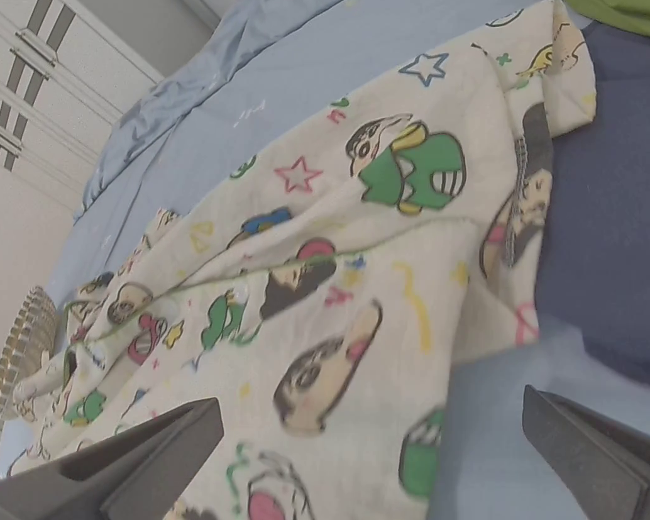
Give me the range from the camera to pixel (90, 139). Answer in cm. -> 144.3
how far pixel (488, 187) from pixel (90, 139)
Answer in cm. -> 193.6
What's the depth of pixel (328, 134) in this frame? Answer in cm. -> 18.9
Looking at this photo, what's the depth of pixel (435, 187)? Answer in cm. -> 13.0
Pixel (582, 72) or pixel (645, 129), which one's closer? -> pixel (645, 129)
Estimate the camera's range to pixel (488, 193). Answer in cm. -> 11.6
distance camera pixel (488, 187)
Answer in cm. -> 11.6
